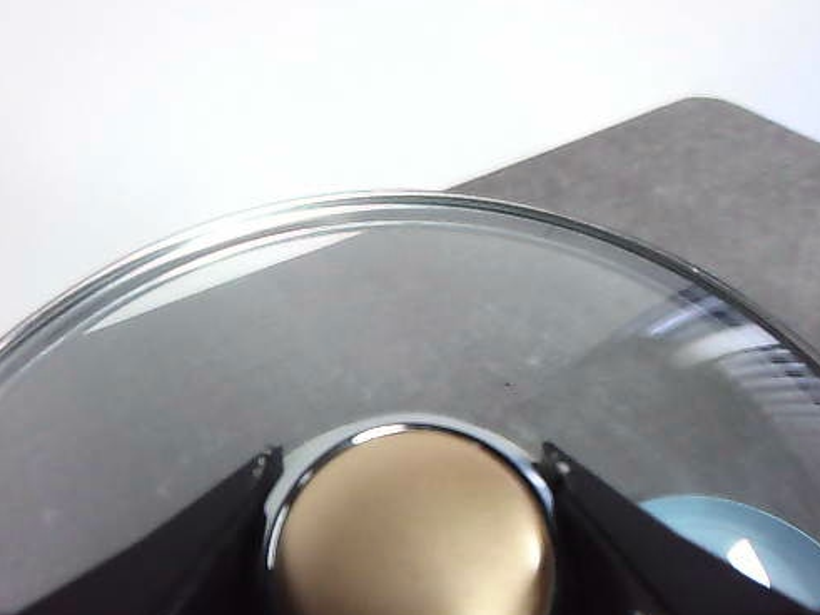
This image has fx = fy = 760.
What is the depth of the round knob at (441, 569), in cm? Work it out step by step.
Actual span ≈ 3.7 cm
Opposite edges: (274, 569), (553, 569)
Apparent span = 553 - 274 = 279 px
Distance = focal length · actual span / apparent span = 760 · 3.7 / 279 = 10.1 cm
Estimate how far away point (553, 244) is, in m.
0.23
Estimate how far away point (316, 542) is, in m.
0.10
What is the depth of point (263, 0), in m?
0.64
